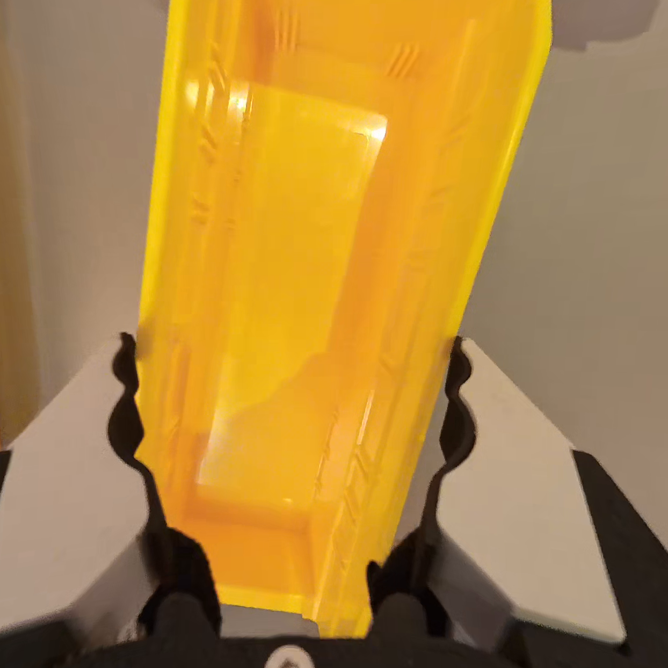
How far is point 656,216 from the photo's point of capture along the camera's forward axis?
31.8 cm

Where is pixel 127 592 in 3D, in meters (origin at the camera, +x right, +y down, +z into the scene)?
(-0.032, 0.040, 0.061)

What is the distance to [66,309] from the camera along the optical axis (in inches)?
10.75

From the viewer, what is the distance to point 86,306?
10.83 inches

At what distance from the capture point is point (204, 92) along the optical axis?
153 mm

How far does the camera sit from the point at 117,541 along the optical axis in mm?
63

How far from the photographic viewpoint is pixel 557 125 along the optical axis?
0.30 meters

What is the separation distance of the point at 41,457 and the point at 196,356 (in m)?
0.12

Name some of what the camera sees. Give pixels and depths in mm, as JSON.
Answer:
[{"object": "single yellow bin", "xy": [340, 223], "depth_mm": 238}, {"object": "grey bench", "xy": [646, 251], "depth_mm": 321}]

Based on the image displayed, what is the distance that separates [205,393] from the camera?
0.761ft

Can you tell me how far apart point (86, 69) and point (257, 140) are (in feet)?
0.40

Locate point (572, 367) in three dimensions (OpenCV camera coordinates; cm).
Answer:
(17.0, 2.8, 33.0)

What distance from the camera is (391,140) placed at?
0.23 metres

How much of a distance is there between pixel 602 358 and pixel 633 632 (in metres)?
0.31

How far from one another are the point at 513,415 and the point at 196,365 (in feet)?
0.49
